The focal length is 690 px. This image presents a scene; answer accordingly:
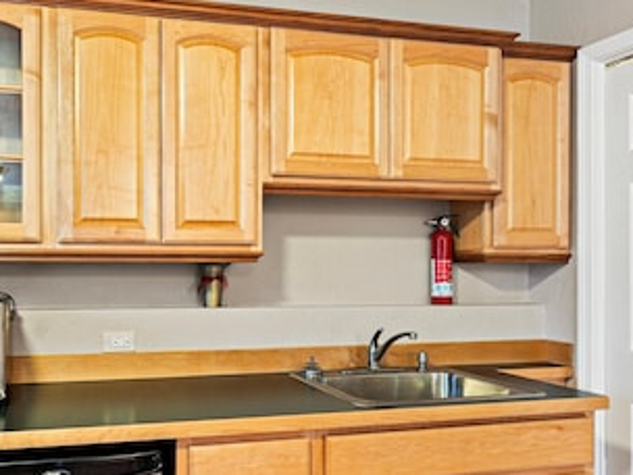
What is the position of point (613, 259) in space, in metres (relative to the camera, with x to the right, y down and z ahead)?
(1.08, 0.09, 2.82)

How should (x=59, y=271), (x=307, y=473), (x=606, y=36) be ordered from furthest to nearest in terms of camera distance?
(x=606, y=36) → (x=59, y=271) → (x=307, y=473)

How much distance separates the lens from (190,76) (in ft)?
7.33

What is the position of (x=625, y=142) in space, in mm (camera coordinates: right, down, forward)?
(1097, -339, 2765)

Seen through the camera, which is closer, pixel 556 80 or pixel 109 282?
pixel 109 282

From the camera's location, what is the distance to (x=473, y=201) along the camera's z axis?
9.32ft

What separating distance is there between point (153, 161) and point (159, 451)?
91cm

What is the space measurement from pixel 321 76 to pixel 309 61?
7 cm

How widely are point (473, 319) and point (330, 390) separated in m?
0.94

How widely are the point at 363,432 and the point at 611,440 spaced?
4.22 ft

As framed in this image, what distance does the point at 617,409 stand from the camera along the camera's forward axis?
2.78 m

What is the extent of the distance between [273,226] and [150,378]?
76 centimetres

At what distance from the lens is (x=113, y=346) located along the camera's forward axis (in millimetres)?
2349

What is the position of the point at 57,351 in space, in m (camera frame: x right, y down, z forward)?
(-0.90, 0.40, 2.27)

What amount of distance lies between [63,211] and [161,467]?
841mm

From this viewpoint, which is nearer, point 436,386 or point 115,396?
point 115,396

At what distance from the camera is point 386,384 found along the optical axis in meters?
2.65

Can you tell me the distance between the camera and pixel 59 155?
206cm

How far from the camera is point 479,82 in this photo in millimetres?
2678

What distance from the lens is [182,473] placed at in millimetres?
1774

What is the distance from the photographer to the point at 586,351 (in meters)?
2.84

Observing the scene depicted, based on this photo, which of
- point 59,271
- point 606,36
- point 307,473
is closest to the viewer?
point 307,473

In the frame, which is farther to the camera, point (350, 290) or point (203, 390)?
point (350, 290)
